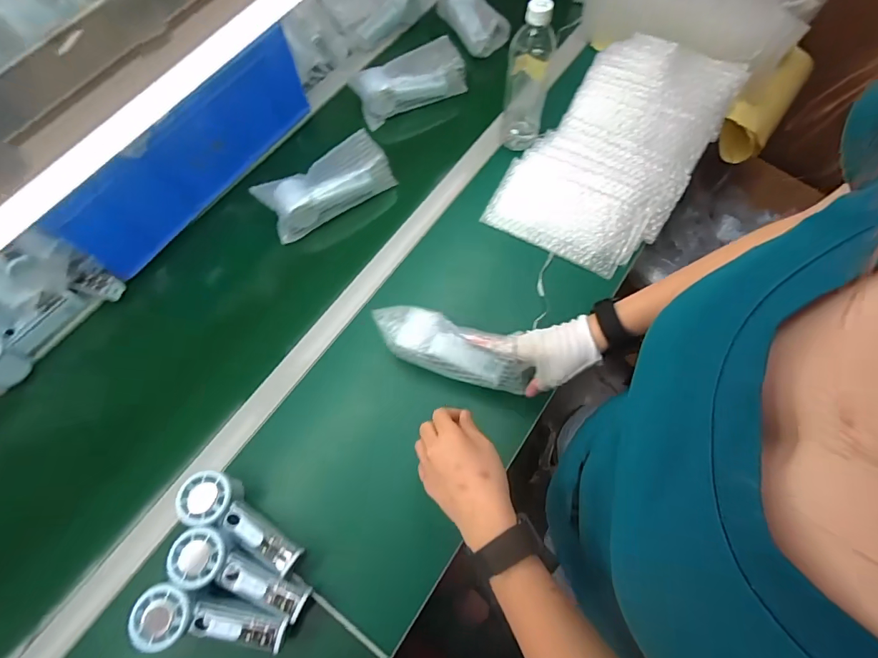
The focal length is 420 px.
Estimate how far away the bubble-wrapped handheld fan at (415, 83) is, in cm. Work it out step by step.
Edges: (361, 103), (463, 59)
Actual span ≈ 20.8 cm
Span in pixels = √((463 - 361)² + (103 - 59)²) = 111 px
Depth = focal length × actual span / span in pixels = 420 × 20.8 / 111 = 78.7 cm
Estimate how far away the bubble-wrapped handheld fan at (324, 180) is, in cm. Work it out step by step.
Edges: (268, 208), (383, 149)
Actual span ≈ 21.2 cm
Span in pixels = √((383 - 268)² + (208 - 149)²) = 129 px
Depth = focal length × actual span / span in pixels = 420 × 21.2 / 129 = 69.0 cm
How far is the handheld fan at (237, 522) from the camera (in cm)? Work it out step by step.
Edges: (180, 486), (304, 551)
Actual span ≈ 16.5 cm
Span in pixels = √((304 - 180)² + (551 - 486)²) = 140 px
Depth = focal length × actual span / span in pixels = 420 × 16.5 / 140 = 49.5 cm
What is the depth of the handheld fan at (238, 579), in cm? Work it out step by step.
Edges: (170, 549), (309, 595)
Actual span ≈ 16.2 cm
Span in pixels = √((309 - 170)² + (595 - 549)²) = 146 px
Depth = focal length × actual span / span in pixels = 420 × 16.2 / 146 = 46.6 cm
